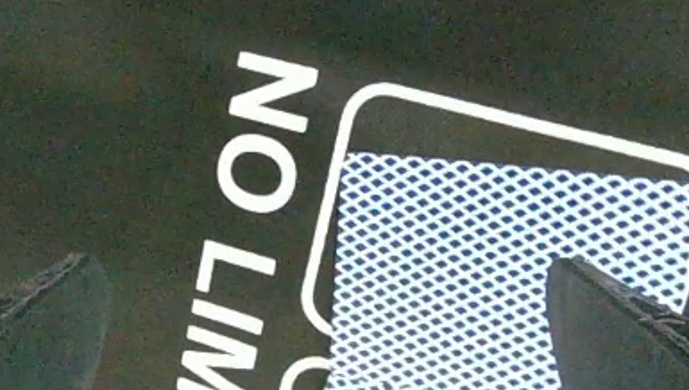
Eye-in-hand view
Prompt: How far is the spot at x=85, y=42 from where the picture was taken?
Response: 21.5 centimetres

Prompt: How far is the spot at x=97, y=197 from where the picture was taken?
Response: 22.4 centimetres

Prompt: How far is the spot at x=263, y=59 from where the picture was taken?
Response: 20.4 centimetres

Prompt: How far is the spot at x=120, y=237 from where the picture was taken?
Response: 22.4 centimetres

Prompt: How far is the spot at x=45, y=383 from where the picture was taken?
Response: 11.7 centimetres

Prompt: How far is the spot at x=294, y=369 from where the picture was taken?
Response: 22.0 centimetres

